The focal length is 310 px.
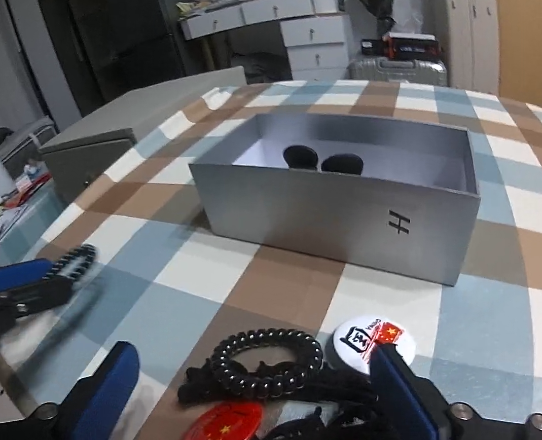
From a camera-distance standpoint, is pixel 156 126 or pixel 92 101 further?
pixel 92 101

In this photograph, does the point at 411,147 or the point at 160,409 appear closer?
the point at 160,409

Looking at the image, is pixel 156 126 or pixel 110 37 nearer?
pixel 156 126

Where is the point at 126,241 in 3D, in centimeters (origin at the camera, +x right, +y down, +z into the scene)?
(-13.2, 1.7, 26.4)

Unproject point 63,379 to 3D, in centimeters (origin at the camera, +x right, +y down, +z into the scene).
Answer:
(-13.8, 10.2, 15.3)

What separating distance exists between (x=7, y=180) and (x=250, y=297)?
3.930 ft

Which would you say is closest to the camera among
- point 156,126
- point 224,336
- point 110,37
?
point 224,336

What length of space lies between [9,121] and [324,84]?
10.586 ft

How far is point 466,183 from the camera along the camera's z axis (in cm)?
17.6

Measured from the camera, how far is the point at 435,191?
0.137m

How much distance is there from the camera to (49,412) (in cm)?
5.3

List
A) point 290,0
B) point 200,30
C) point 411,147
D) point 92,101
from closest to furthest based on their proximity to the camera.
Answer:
point 411,147, point 290,0, point 200,30, point 92,101

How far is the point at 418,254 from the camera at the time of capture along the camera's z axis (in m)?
0.163

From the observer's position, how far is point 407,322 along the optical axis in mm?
153

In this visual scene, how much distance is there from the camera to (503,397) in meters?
0.102

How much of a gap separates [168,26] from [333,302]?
2.036m

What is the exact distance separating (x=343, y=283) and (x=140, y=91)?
806 millimetres

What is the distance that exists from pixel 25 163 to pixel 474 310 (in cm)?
179.9

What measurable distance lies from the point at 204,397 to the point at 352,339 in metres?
0.077

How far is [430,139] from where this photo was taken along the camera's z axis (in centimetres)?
20.9

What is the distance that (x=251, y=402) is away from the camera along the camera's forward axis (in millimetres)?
121

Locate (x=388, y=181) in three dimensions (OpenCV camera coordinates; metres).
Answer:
(0.058, -0.020, 0.148)

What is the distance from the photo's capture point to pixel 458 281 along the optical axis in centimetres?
16.6
